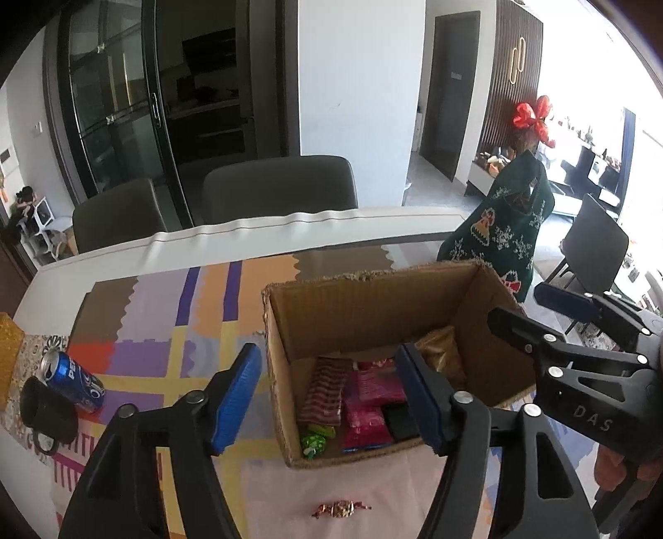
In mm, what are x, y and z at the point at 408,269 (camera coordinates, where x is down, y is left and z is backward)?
(-12, -75, -231)

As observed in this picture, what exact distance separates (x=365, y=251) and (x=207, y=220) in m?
0.384

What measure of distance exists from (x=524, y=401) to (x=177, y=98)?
3.997 m

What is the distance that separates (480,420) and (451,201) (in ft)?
8.411

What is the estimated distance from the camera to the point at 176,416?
0.068m

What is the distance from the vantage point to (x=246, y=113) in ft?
3.834

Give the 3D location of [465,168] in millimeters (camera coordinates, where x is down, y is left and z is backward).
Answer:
(-1190, -1436, -2194)

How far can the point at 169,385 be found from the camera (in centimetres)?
28.8

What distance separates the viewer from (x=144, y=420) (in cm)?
6.4

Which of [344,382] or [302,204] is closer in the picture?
[344,382]

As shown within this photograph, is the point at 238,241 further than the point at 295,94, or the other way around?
the point at 295,94

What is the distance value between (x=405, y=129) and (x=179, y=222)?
144.6cm

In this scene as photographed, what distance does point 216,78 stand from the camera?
2.222 metres

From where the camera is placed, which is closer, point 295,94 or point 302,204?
point 302,204

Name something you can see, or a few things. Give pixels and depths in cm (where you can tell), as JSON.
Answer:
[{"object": "black mug", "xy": [48, 409]}, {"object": "blue soda can", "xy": [77, 379]}, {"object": "pink packet", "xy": [371, 400], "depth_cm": 25.7}, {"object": "tan bag", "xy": [439, 353], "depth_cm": 28.2}, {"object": "table", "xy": [174, 299], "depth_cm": 39.5}, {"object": "little green candy", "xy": [316, 440], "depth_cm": 24.2}]

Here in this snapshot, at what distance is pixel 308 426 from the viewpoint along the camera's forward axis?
0.251m

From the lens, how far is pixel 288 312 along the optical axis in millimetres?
241

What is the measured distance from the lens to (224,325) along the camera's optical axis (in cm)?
36.4
